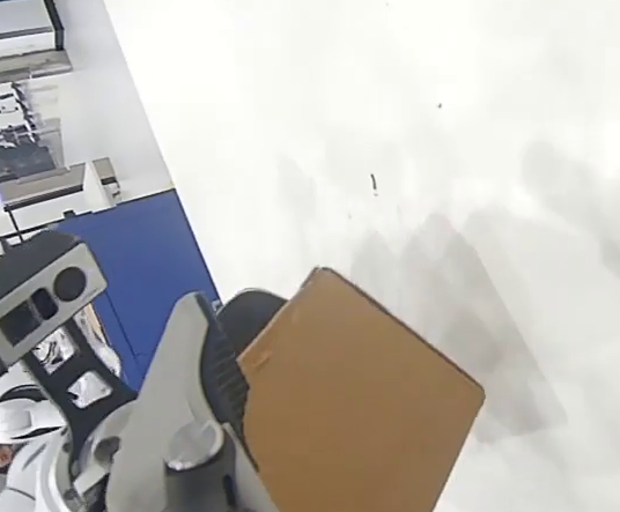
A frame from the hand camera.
From the viewpoint of this photo, pixel 391,156 is 0.26 m away.
From the viewpoint of this photo, pixel 266,222 is 0.46 m away.
From the viewpoint of this photo, pixel 317,126 is 0.32 m away.
